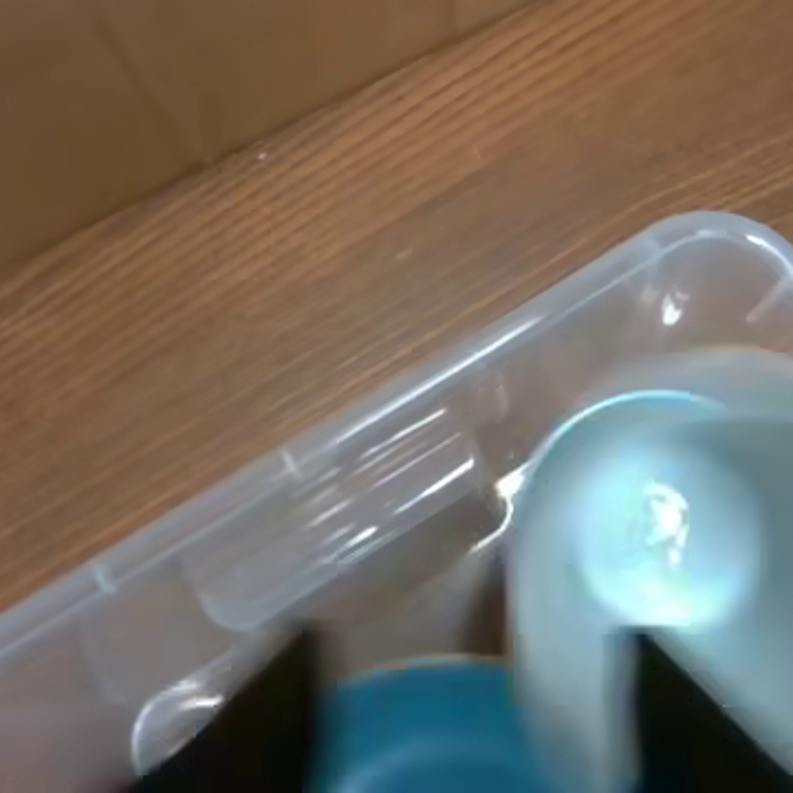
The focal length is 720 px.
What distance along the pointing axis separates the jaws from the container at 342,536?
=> It's 9.9 cm.
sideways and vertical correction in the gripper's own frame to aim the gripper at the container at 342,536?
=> It's 4.0 cm left and 5.6 cm down in the gripper's frame.
